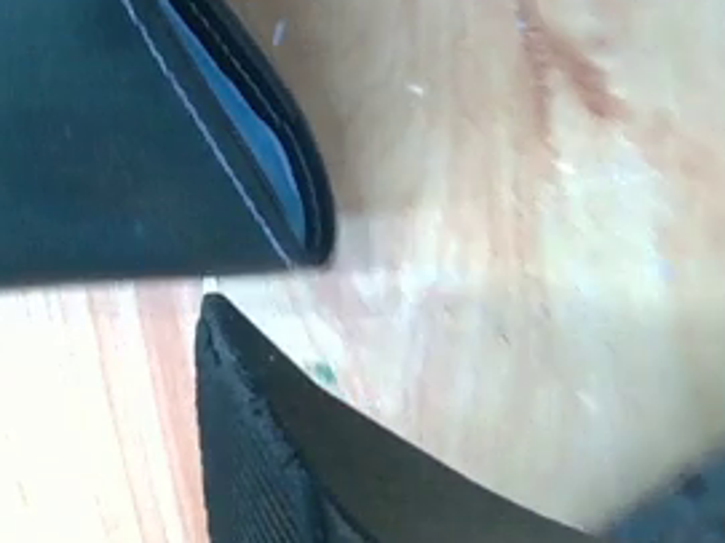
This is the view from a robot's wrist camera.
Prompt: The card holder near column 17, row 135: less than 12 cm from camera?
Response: No.

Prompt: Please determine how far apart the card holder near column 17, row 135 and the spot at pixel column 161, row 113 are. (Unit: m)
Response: 0.025

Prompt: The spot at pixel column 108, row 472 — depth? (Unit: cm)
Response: 23.0

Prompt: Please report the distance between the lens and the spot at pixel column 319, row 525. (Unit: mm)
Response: 80

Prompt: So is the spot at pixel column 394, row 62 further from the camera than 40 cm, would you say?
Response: No.

